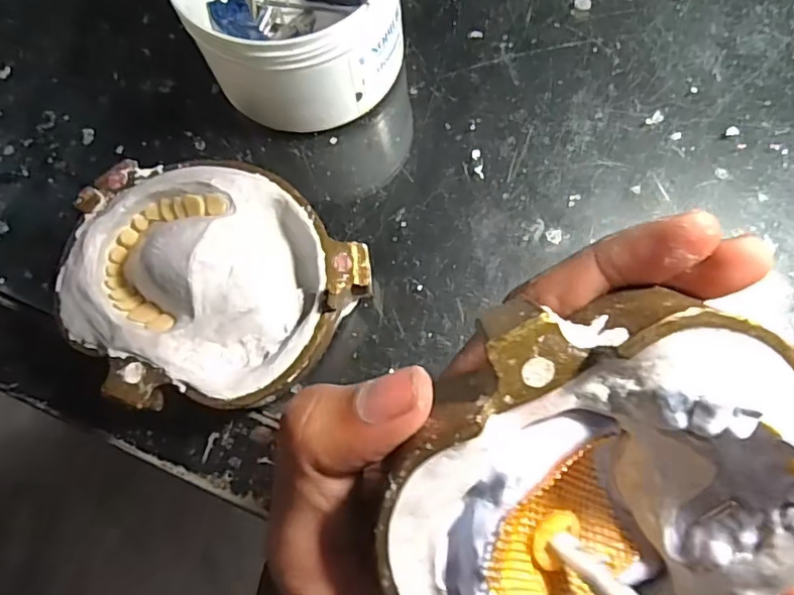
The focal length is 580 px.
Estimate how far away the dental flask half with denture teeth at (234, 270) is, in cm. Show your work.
Endpoints: (54, 284), (373, 284)
Physical size ≈ 12.4 cm
Size in the image = 373 - 54 = 319 px
Depth = focal length * physical size / size in the image = 580 * 12.4 / 319 = 22.5 cm
